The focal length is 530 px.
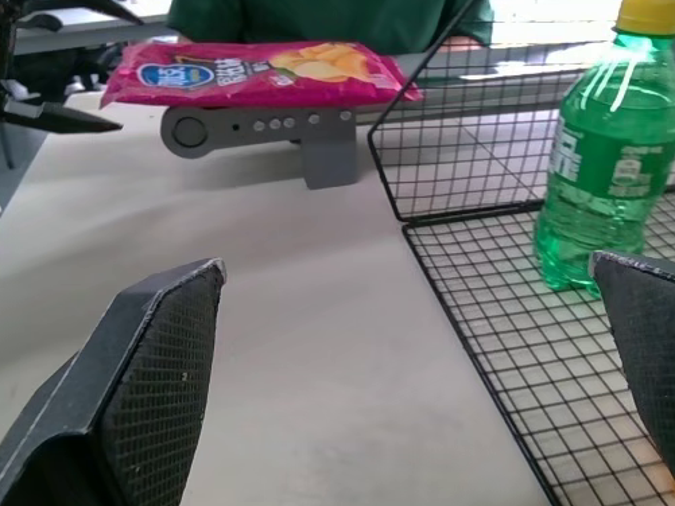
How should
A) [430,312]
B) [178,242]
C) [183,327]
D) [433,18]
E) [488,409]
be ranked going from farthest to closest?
[433,18], [178,242], [430,312], [488,409], [183,327]

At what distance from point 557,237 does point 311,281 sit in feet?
0.49

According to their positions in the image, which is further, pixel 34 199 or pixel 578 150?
pixel 34 199

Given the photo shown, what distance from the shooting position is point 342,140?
42.1 centimetres

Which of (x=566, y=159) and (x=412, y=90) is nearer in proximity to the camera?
(x=566, y=159)

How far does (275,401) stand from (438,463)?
8.1 centimetres

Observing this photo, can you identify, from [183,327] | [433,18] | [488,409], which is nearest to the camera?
[183,327]

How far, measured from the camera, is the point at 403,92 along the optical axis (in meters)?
0.37

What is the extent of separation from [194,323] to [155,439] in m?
0.02

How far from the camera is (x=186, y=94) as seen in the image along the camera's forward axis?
1.246 feet

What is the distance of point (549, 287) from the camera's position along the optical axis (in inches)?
12.53

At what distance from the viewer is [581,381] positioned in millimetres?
259

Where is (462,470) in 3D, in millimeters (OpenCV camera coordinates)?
(53, 92, 222)

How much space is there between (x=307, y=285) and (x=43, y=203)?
24.1 centimetres

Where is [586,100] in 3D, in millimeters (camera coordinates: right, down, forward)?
(128, -79, 267)

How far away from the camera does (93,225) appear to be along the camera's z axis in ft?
1.30

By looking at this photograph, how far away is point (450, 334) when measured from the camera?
11.38 inches

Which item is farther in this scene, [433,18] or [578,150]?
[433,18]

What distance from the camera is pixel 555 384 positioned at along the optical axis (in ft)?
0.84

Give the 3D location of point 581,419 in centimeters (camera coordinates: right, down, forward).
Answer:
(11.3, 7.7, 24.0)

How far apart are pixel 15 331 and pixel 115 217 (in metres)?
0.12

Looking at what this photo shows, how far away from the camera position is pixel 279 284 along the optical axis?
329 millimetres

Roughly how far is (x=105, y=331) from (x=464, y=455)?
0.639ft
